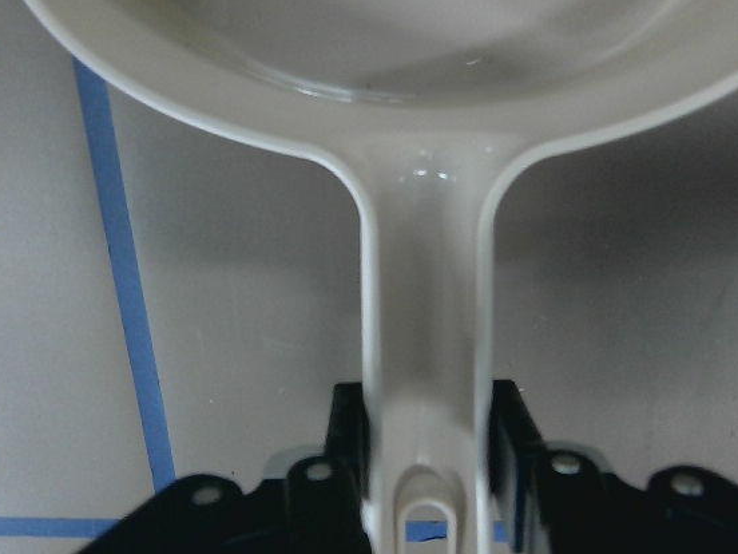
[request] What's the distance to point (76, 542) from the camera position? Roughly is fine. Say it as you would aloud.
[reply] Twenty-seven centimetres.
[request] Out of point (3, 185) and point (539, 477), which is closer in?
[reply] Point (539, 477).
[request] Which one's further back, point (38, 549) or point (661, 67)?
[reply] Point (38, 549).
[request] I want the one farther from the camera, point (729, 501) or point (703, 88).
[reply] Point (703, 88).
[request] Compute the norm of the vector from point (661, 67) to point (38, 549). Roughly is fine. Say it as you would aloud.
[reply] Thirty centimetres.
